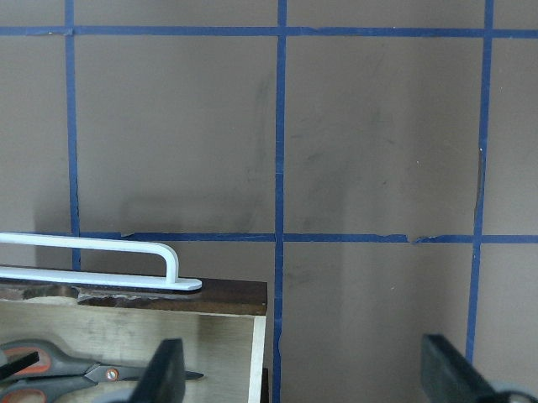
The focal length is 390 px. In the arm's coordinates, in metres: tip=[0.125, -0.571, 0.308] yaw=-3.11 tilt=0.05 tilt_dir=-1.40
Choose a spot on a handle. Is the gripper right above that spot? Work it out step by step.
Handle: pixel (145, 281)
Spot straight below the gripper: (283, 239)
Error right in the picture ~ -0.114 m
Error up in the picture ~ -0.009 m
Picture right, in the arm's axes = (cos(yaw), sin(yaw)) = (cos(-3.11), sin(-3.11)) = (-1.000, -0.032)
Picture up, in the arm's axes = (-sin(yaw), cos(yaw)) = (0.032, -1.000)
Move = error right * picture right + error up * picture up = -0.114 * (-1.000, -0.032) + (-0.009) * (0.032, -1.000) = (0.114, 0.013) m
New position = tip + move = (0.125, -0.571) + (0.114, 0.013) = (0.239, -0.558) m
Distance to move = sqrt(0.114**2 + 0.013**2) = 0.115 m
Lined up (within 0.02 m)? 0.115 >= 0.02, so no
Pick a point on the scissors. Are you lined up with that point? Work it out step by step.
Scissors: pixel (59, 374)
Spot straight below the gripper: (283, 239)
Error right in the picture ~ -0.205 m
Error up in the picture ~ -0.100 m
Picture right, in the arm's axes = (cos(yaw), sin(yaw)) = (cos(-3.11), sin(-3.11)) = (-1.000, -0.032)
Picture up, in the arm's axes = (-sin(yaw), cos(yaw)) = (0.032, -1.000)
Move = error right * picture right + error up * picture up = -0.205 * (-1.000, -0.032) + (-0.100) * (0.032, -1.000) = (0.202, 0.107) m
New position = tip + move = (0.125, -0.571) + (0.202, 0.107) = (0.327, -0.464) m
Distance to move = sqrt(0.202**2 + 0.107**2) = 0.229 m
Lined up (within 0.02 m)? 0.229 >= 0.02, so no
